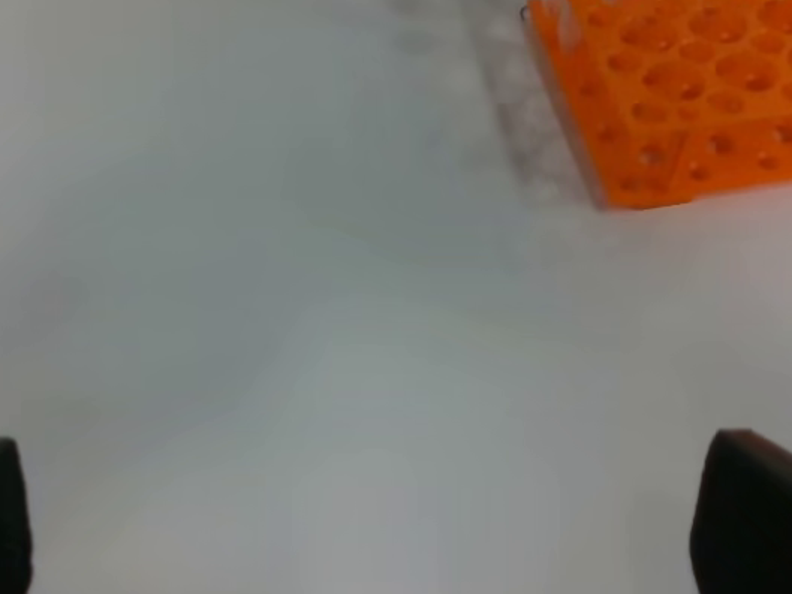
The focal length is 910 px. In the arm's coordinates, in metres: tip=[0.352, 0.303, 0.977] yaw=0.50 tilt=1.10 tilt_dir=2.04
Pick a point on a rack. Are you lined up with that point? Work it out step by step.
Rack: pixel (677, 77)
Spot straight below the gripper: below the image
Offset right in the image ≈ 0.160 m
Offset up in the image ≈ 0.277 m
Image right, in the arm's axes = (cos(yaw), sin(yaw)) = (cos(0.50), sin(0.50)) = (0.878, 0.479)
Image up, in the arm's axes = (-sin(yaw), cos(yaw)) = (-0.479, 0.878)
Move = offset right × image right + offset up × image up = 0.160 × (0.878, 0.479) + 0.277 × (-0.479, 0.878) = (0.008, 0.320) m
New position = tip + move = (0.352, 0.303) + (0.008, 0.320) = (0.360, 0.623) m
Length of the move = √(0.008² + 0.320²) = 0.320 m
Lined up (within 0.02 m)? 0.320 ≥ 0.02, so no
